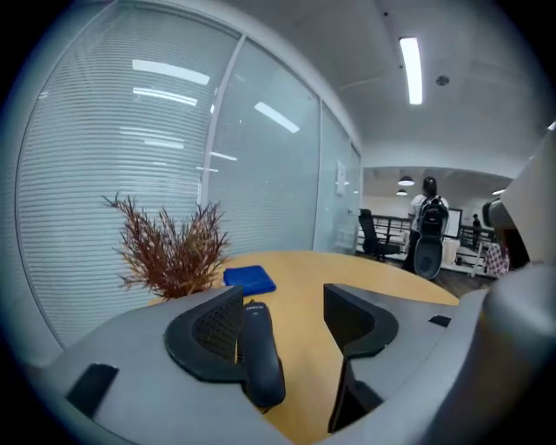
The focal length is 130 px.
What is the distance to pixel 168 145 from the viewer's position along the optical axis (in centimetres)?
42.2

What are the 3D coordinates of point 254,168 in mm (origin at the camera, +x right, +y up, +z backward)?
(-151, 326, -755)

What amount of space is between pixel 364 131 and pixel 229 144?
332.9cm

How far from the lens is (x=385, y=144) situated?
2160 millimetres

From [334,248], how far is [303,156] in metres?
1.32

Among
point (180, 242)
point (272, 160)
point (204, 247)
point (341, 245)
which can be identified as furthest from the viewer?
point (341, 245)

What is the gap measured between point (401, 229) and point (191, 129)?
12.303 feet

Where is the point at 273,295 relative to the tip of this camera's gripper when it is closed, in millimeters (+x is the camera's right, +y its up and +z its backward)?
(-27, -158, -240)

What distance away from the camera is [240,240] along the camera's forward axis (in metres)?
0.75

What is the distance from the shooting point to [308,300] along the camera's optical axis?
1.080 feet

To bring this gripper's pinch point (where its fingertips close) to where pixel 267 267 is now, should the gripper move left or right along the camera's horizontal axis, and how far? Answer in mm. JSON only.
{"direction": "left", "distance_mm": 62}

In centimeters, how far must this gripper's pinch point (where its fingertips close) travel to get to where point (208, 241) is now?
14.9

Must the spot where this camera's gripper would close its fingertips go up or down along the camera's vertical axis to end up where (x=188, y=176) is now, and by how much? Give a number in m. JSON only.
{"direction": "up", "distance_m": 0.259}

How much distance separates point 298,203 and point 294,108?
83.7 centimetres

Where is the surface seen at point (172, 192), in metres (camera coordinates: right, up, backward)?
(-0.469, 0.128, -0.474)

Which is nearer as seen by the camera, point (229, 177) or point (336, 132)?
point (229, 177)

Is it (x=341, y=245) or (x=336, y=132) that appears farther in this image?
(x=341, y=245)

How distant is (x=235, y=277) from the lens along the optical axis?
370 millimetres

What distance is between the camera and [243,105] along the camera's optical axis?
0.62 meters

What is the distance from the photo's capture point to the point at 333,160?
1.48m

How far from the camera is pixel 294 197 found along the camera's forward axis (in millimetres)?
1041

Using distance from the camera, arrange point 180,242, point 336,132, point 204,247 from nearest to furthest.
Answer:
point 180,242 → point 204,247 → point 336,132

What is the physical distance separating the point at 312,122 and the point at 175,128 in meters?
1.19

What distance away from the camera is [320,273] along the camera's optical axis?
1.623 ft

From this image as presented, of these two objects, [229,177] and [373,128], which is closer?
[229,177]

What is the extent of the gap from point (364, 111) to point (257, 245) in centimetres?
362.6

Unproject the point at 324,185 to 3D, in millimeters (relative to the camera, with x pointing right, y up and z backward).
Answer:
(490, 400, -1377)
